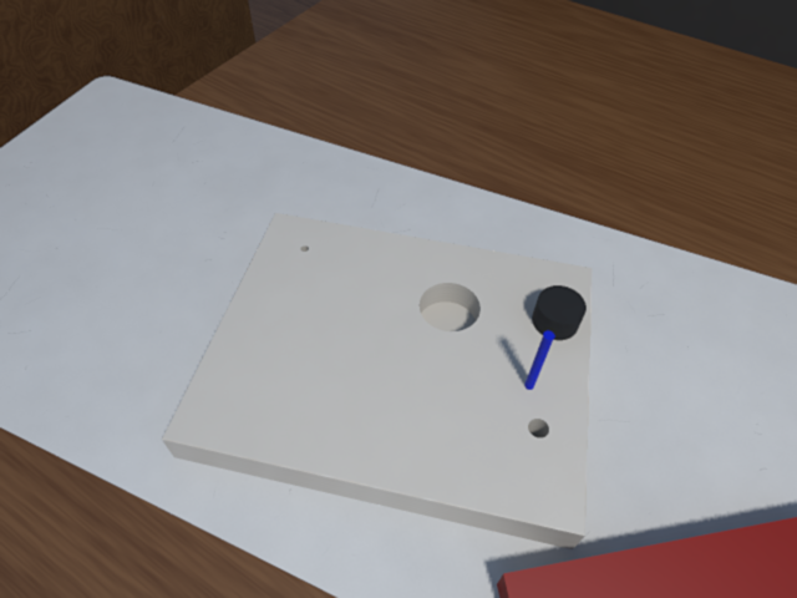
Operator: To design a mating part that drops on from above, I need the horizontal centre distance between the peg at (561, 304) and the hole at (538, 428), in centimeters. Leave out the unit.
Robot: 6.0
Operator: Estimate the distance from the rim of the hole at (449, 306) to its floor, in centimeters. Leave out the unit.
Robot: 1.6
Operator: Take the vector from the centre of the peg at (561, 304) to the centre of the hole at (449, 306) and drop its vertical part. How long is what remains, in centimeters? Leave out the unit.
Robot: 5.3
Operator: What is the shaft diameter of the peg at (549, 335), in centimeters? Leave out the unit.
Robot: 0.5
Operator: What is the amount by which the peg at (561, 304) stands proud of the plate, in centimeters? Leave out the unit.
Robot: 1.4
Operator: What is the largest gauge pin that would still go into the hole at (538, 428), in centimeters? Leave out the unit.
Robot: 0.9
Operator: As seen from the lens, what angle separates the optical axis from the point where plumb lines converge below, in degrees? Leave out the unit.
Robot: 38
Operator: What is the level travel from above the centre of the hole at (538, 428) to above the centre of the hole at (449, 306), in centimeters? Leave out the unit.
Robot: 7.5
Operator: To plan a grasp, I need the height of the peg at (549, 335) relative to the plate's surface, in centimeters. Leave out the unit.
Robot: 4.1
